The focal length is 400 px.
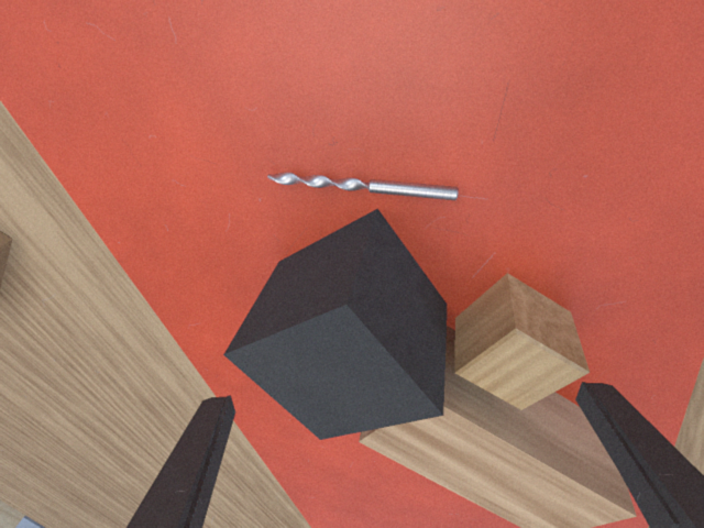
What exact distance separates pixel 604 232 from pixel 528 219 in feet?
0.08

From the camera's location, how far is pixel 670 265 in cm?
13.0

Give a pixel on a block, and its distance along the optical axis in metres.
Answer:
(348, 333), 0.108 metres

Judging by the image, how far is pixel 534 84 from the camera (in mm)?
107

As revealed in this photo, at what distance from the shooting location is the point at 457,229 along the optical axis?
13.9cm

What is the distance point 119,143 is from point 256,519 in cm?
35.1

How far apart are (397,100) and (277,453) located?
0.24 metres

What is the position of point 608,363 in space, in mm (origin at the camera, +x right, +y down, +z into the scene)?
(104, 40, 161)

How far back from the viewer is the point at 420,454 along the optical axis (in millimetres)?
159

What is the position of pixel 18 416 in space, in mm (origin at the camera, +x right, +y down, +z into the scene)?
(-280, 128, 332)

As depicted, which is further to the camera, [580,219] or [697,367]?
[697,367]

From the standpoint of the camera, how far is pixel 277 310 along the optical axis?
126 millimetres

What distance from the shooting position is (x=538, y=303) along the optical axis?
5.53 inches

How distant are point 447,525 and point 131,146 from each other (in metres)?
0.31

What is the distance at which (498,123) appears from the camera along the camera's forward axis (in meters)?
0.12

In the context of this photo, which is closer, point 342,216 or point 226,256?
point 342,216

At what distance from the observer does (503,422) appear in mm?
147

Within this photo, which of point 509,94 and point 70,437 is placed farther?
point 70,437
